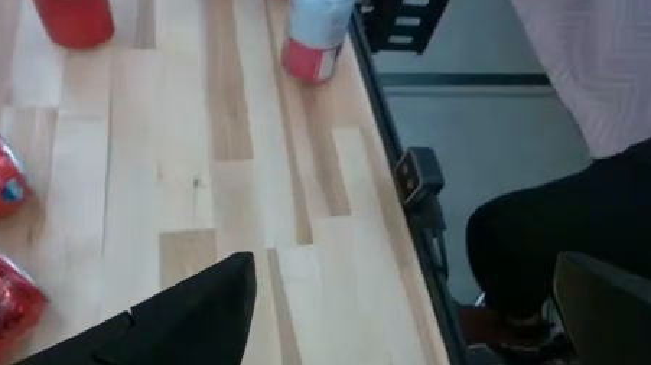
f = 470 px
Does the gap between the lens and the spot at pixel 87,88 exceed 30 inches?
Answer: no
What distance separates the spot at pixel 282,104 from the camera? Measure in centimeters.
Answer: 52.2
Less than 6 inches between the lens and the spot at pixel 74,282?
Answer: no
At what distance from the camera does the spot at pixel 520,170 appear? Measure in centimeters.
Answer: 177.7
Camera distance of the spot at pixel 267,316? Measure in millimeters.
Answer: 388
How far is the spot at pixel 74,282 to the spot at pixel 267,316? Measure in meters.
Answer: 0.152
